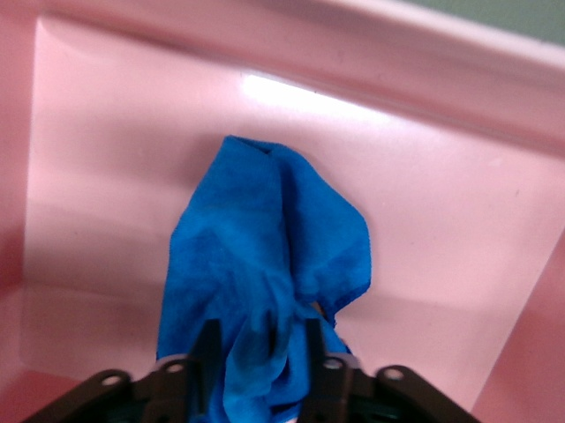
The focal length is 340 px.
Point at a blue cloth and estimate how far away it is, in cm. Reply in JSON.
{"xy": [267, 242], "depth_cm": 15.7}
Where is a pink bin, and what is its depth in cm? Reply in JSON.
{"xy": [428, 114], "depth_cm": 16.7}
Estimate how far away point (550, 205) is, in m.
0.178
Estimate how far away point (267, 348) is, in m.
0.157
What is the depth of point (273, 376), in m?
0.154
